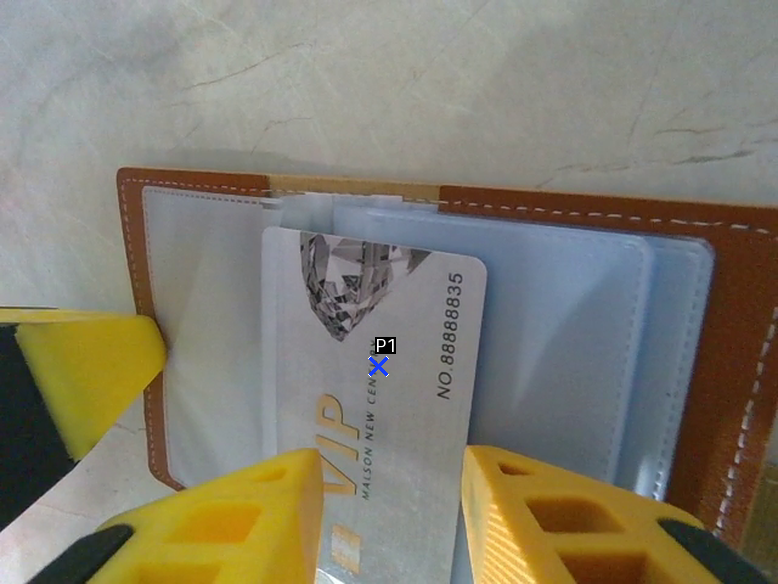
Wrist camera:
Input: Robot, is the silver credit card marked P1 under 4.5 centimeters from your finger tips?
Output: yes
